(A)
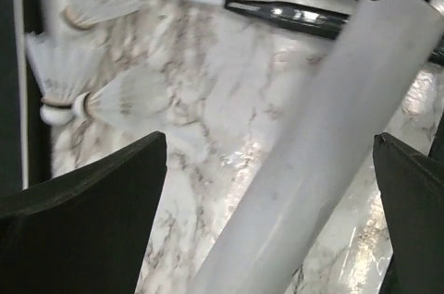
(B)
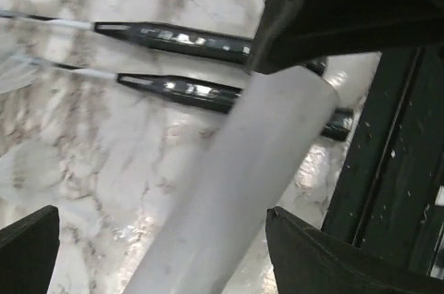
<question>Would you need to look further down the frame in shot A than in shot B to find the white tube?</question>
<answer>No</answer>
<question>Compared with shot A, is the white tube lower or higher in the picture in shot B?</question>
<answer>Lower</answer>
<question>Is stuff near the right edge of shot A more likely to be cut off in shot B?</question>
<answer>No</answer>
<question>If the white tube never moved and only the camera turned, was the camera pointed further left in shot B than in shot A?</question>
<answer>No</answer>
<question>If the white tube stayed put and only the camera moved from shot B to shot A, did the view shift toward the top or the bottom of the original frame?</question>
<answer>The bottom</answer>
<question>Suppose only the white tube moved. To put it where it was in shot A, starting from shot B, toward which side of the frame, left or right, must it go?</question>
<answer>Right</answer>
